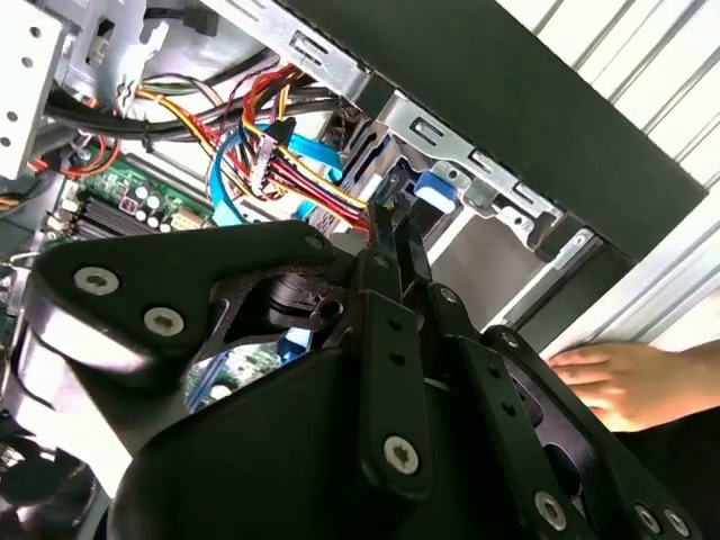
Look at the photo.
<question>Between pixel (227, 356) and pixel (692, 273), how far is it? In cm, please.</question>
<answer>42.4 cm</answer>
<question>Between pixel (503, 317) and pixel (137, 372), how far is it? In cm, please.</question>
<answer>16.4 cm</answer>
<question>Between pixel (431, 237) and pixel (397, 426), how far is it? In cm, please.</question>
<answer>13.3 cm</answer>
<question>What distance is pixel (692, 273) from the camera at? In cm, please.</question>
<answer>39.8 cm</answer>
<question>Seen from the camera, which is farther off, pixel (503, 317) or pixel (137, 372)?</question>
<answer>Pixel (503, 317)</answer>
